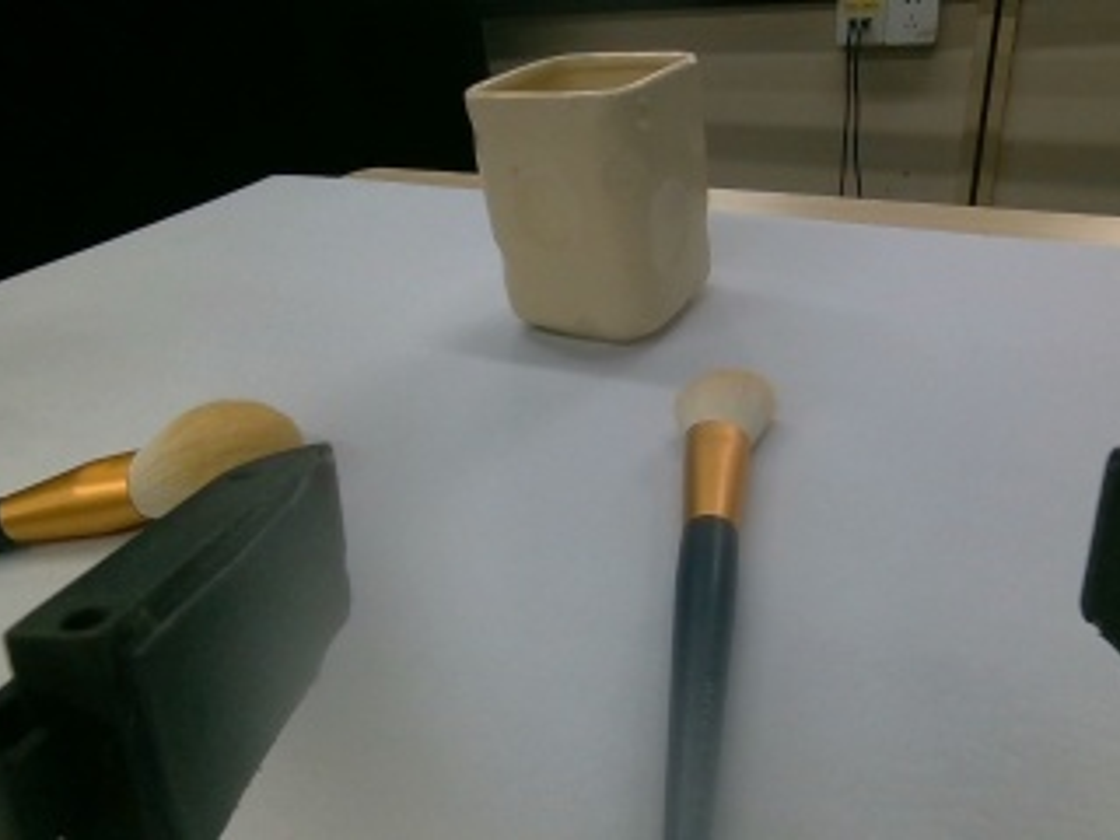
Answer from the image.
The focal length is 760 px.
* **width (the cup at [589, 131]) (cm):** 9.5
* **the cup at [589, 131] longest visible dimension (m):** 0.136
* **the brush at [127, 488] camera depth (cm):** 25.8
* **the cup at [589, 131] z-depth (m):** 0.286
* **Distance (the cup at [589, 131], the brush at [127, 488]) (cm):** 20.6
